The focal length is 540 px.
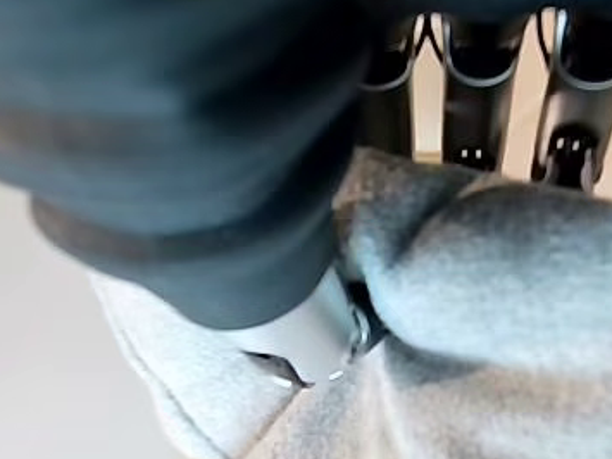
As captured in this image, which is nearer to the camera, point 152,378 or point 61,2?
point 61,2

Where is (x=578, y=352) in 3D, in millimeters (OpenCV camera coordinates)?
(50, 23, 94)

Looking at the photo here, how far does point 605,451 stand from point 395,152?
0.260 ft

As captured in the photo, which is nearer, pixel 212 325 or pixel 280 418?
pixel 212 325

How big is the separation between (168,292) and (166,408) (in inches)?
2.15

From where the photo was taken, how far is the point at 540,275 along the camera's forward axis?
94mm

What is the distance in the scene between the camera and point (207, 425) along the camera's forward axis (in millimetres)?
121

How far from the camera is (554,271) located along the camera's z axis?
93 millimetres

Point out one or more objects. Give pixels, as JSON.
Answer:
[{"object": "cloth", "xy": [557, 380]}]

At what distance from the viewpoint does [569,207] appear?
96 mm

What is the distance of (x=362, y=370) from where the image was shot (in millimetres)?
117

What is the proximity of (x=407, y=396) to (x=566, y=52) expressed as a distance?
0.077 meters

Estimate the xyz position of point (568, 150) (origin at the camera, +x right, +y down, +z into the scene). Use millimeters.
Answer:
(63, -19, 129)

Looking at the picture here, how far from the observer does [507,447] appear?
9.4cm

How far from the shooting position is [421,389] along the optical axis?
0.354 ft

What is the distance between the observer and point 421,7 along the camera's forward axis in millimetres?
77

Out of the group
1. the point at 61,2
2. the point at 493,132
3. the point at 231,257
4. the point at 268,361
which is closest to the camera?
the point at 61,2

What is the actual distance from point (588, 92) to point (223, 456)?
115 mm
